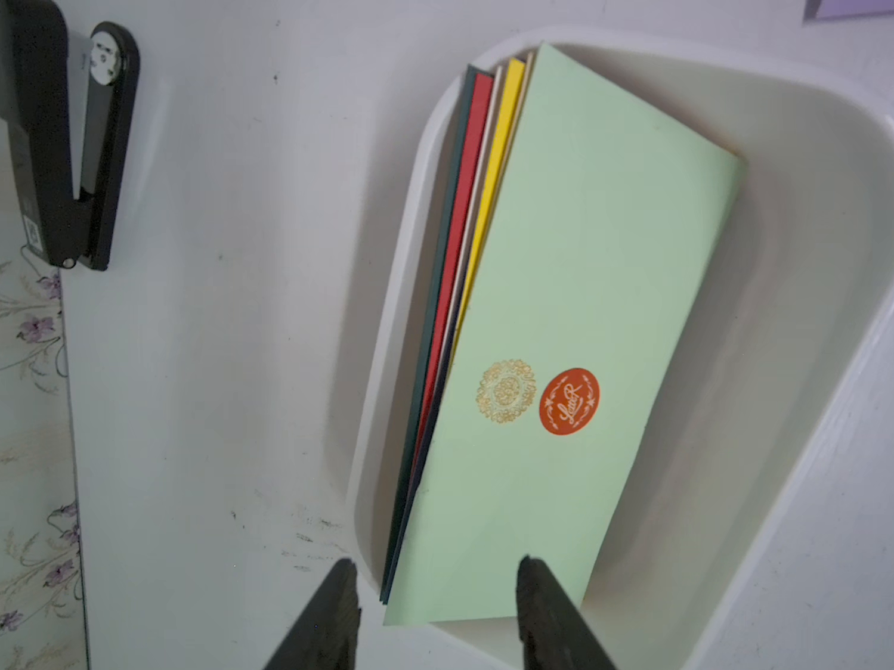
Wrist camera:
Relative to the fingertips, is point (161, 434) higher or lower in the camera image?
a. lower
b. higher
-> b. higher
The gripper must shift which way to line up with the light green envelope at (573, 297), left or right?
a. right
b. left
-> a. right
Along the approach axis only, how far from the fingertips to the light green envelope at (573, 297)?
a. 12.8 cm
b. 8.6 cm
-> b. 8.6 cm
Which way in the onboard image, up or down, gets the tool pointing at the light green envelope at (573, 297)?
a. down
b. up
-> b. up
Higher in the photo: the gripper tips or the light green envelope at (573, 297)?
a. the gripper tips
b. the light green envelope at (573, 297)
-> b. the light green envelope at (573, 297)
